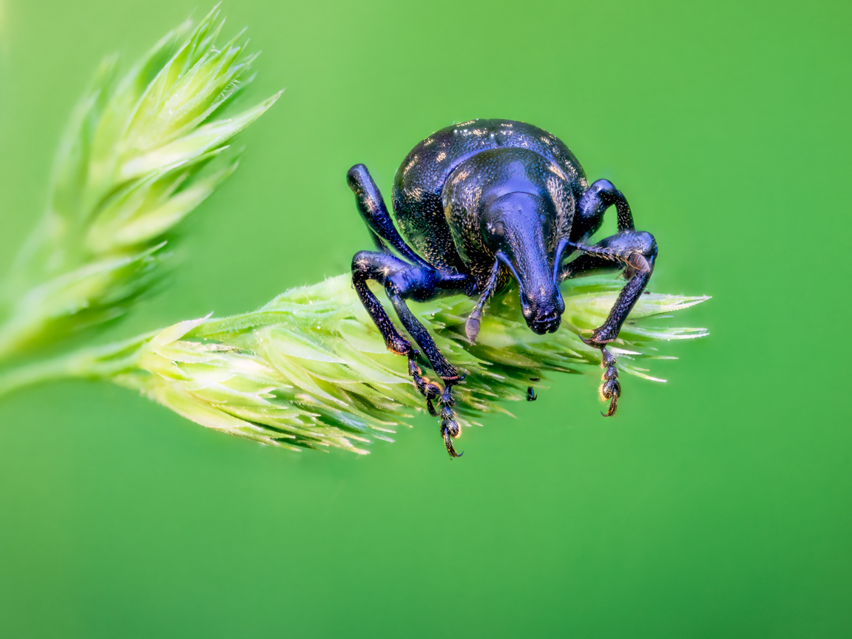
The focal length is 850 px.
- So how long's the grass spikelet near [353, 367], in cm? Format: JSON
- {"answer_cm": 1.9}
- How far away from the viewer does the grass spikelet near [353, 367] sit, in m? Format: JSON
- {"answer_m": 0.028}
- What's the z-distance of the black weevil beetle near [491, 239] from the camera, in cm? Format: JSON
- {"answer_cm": 3.0}
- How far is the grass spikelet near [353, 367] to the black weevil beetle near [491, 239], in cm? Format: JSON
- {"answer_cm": 0.7}
